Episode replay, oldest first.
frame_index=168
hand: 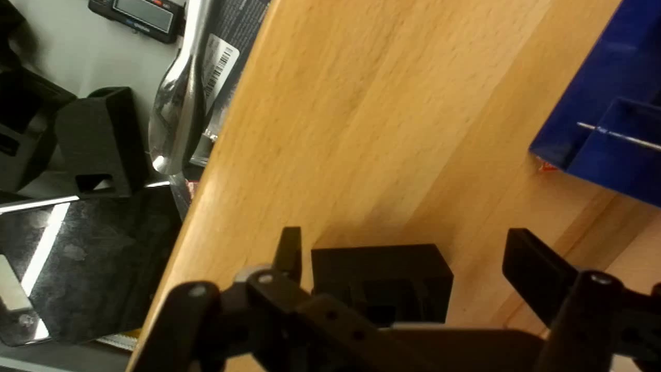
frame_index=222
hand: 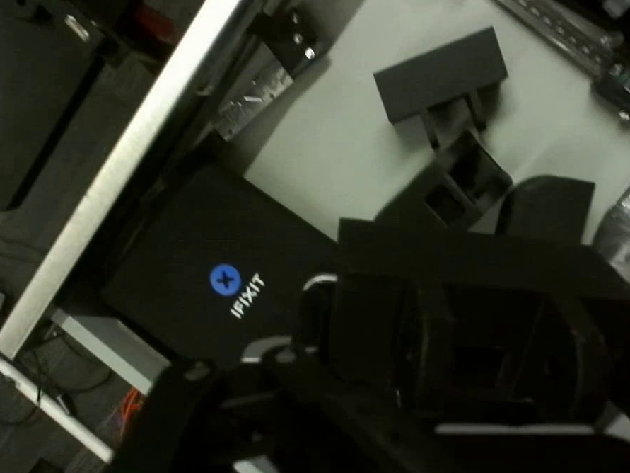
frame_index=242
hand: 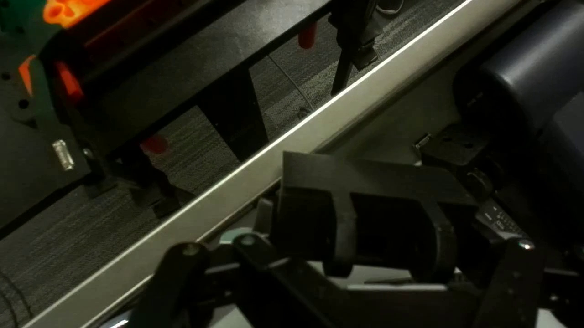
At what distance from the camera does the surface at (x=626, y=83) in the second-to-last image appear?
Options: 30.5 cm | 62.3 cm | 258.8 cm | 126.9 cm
30.5 cm
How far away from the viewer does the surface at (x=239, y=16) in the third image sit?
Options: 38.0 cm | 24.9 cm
24.9 cm
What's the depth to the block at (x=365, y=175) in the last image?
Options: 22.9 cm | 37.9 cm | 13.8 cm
13.8 cm
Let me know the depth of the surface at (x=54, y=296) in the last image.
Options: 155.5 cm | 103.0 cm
103.0 cm
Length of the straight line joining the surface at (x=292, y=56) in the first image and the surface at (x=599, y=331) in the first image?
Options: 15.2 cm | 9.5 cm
15.2 cm
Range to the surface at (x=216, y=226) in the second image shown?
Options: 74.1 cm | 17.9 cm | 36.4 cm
36.4 cm
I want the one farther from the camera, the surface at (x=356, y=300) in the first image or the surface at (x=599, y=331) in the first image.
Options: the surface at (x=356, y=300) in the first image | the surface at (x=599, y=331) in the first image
the surface at (x=356, y=300) in the first image
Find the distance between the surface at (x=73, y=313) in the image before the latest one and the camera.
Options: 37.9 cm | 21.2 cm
37.9 cm
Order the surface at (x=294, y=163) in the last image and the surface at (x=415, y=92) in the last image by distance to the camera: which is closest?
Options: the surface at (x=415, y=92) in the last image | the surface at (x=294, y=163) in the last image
the surface at (x=294, y=163) in the last image
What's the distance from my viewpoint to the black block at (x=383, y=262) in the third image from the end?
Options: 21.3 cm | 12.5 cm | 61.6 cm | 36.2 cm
21.3 cm
